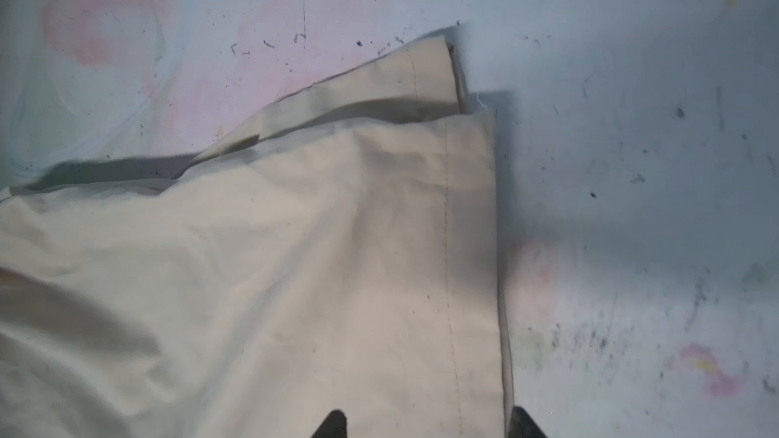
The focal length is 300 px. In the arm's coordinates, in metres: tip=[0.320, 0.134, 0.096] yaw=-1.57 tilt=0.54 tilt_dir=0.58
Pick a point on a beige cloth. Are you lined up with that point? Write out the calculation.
Beige cloth: pixel (265, 291)
Going straight down, the gripper lands at: (461, 345)
Error right in the image ≈ -0.109 m
Error up in the image ≈ 0.029 m
Image right, in the arm's axes = (cos(yaw), sin(yaw)) = (cos(-1.57), sin(-1.57)) = (0.001, -1.000)
Image up, in the arm's axes = (-sin(yaw), cos(yaw)) = (1.000, 0.001)
Move = error right × image right + error up × image up = -0.109 × (0.001, -1.000) + 0.029 × (1.000, 0.001) = (0.029, 0.109) m
Target = tip + move = (0.320, 0.134) + (0.029, 0.109) = (0.349, 0.243) m
Length of the move = √(0.029² + 0.109²) = 0.113 m
Lined up (within 0.02 m)? 0.113 ≥ 0.02, so no
